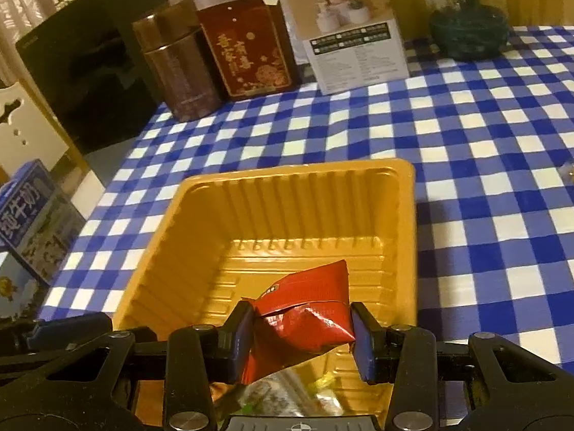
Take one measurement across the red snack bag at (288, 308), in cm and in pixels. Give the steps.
True size ≈ 3.2 cm
Opposite edges: (277, 281), (308, 359)
Size in the image = √((308 − 277)² + (359 − 281)²) = 84 px
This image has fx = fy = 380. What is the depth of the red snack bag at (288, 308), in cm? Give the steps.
Depth = focal length × true size / size in the image = 380 × 3.2 / 84 = 14.5 cm
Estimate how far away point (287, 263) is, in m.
0.335
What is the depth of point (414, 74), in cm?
50.1
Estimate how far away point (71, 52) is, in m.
0.698
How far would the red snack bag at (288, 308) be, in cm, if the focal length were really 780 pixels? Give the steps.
Depth = focal length × true size / size in the image = 780 × 3.2 / 84 = 29.7 cm
